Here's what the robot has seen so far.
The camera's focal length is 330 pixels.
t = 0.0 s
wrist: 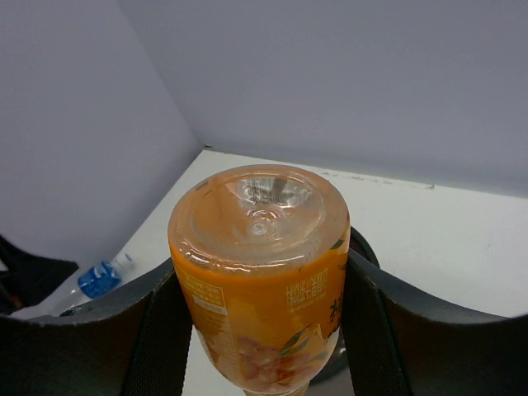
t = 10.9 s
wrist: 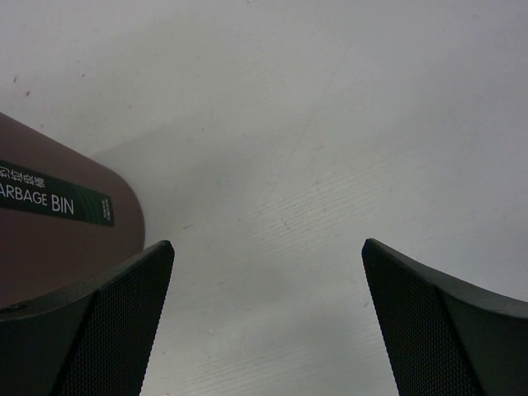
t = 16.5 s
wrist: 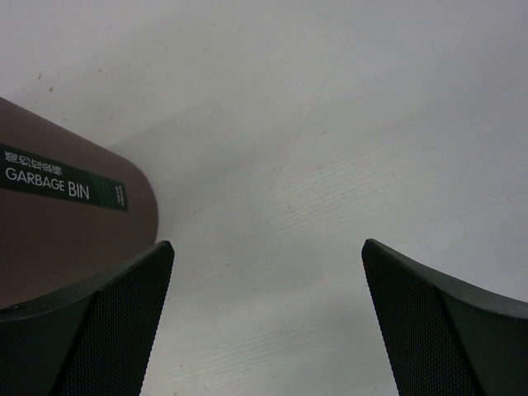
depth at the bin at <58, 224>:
207 millimetres
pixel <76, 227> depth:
223 millimetres
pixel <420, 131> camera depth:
297 millimetres
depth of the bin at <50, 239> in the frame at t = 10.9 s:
193 millimetres
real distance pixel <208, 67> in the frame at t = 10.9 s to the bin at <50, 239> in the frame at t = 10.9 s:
231 millimetres
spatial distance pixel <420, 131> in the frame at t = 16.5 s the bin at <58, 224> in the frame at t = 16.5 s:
300 millimetres
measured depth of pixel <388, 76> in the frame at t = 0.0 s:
572 millimetres
